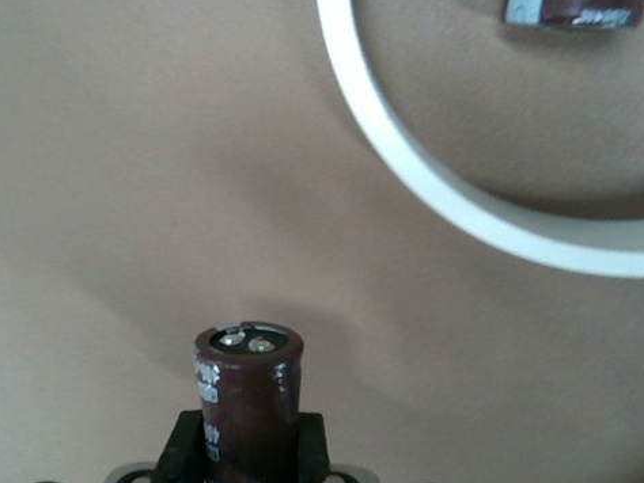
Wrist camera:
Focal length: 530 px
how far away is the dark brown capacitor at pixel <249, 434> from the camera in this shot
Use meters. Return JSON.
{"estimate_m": 0.130}

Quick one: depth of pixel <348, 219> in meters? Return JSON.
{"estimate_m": 0.170}

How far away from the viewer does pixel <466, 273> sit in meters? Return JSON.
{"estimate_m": 0.170}

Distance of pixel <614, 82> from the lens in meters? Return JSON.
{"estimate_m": 0.146}

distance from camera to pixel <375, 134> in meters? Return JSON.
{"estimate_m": 0.138}

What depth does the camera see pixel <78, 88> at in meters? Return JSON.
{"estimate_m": 0.167}

